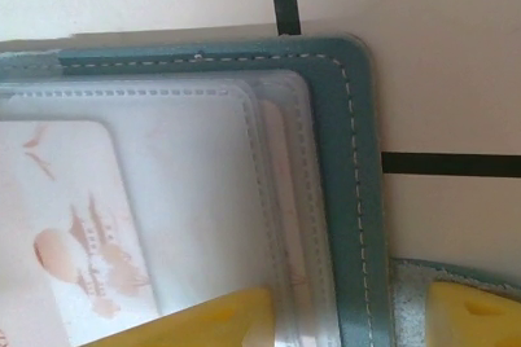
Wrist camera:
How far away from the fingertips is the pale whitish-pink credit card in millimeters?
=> ~65 mm
